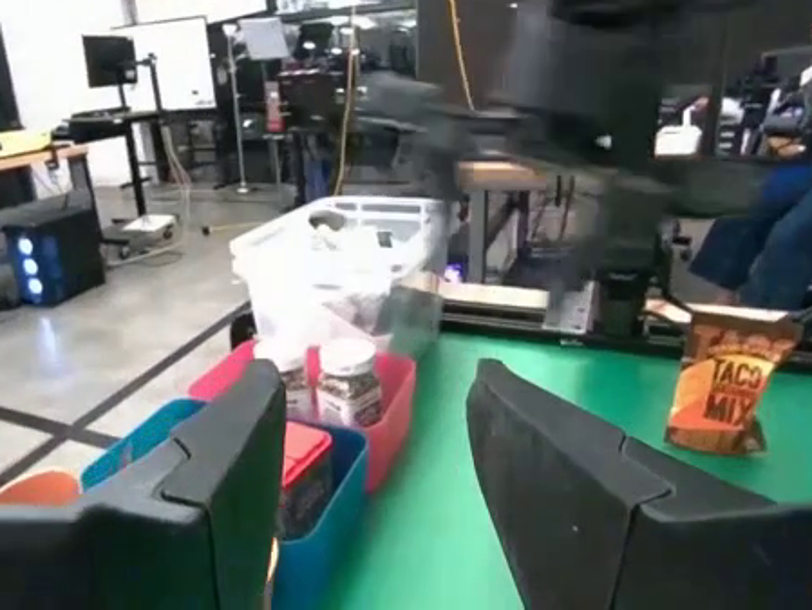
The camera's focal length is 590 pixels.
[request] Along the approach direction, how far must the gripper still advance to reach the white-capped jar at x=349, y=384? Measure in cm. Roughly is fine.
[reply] 32 cm
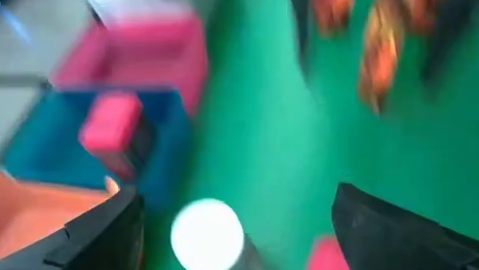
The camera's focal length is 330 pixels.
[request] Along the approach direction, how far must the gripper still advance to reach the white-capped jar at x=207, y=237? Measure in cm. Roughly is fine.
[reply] 8 cm
